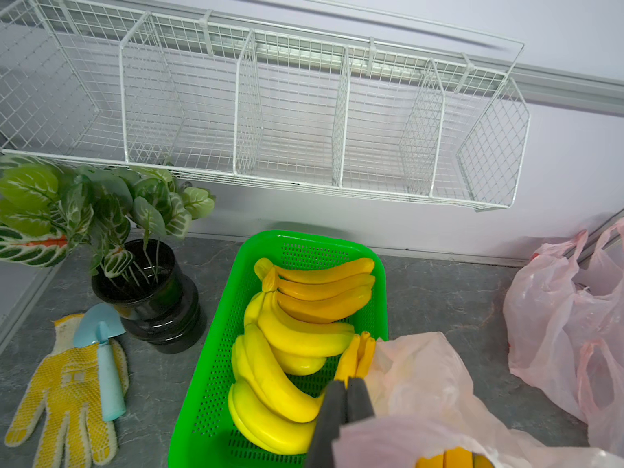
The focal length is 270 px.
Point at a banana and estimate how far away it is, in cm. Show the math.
Location: (301, 338)
Edges: (259, 312), (344, 350)
Apparent span = √((344 - 259)² + (350 - 312)²) = 93 px
True span ≈ 14.2 cm
Depth = focal length · true span / apparent span = 270 · 14.2 / 93 = 41.2 cm
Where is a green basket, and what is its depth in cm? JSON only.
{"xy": [214, 459], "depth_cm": 36.5}
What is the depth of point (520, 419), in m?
0.487
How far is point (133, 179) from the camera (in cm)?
32.9
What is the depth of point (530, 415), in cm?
49.3
